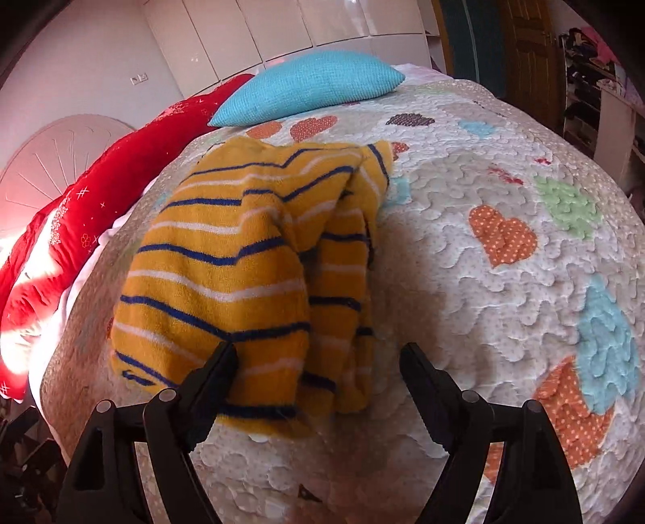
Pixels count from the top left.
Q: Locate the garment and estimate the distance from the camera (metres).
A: [226, 258], 0.13 m
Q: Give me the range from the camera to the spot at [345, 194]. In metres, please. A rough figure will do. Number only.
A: 0.16
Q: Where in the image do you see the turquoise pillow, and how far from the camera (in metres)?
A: [310, 84], 0.39 m
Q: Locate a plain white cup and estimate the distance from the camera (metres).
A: not in view
